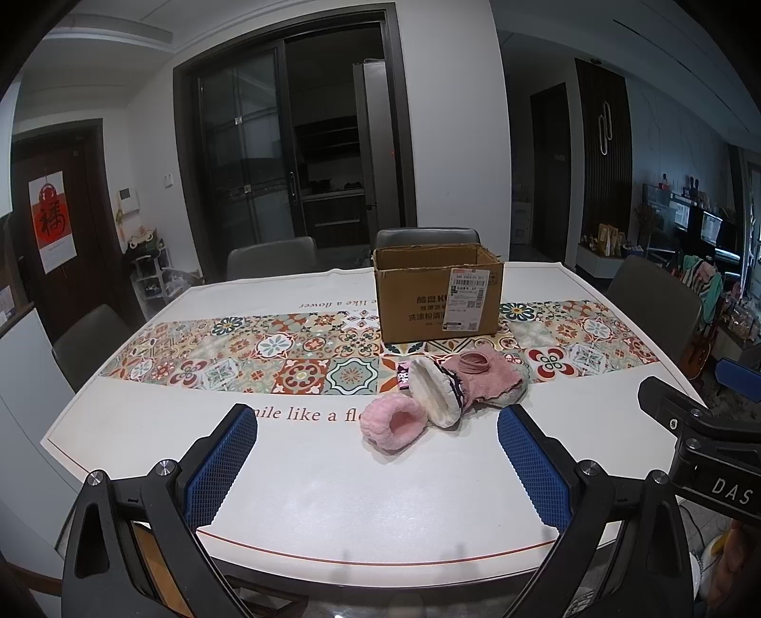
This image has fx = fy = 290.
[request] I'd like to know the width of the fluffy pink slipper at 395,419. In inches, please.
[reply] 2.9
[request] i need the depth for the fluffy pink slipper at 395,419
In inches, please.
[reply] 13.8
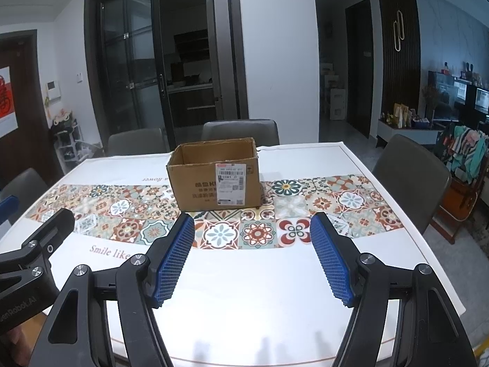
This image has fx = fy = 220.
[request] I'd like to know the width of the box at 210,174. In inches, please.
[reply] 9.1
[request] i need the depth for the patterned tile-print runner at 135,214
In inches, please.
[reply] 22.7
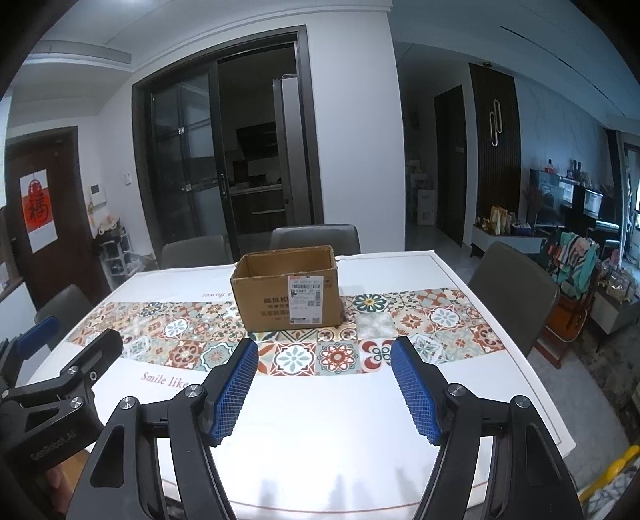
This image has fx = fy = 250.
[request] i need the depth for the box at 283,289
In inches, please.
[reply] 20.5
